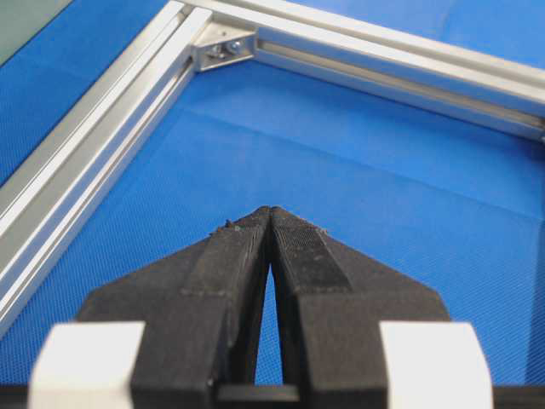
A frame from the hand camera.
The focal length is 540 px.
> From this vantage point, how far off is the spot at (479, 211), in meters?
0.278 meters
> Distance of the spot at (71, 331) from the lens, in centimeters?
6.8 centimeters
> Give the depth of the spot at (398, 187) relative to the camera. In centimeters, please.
28.6 centimeters
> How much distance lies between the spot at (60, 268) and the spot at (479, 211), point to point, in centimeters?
20.8 centimeters
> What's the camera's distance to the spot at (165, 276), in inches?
3.4 inches
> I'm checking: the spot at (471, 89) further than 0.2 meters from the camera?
Yes
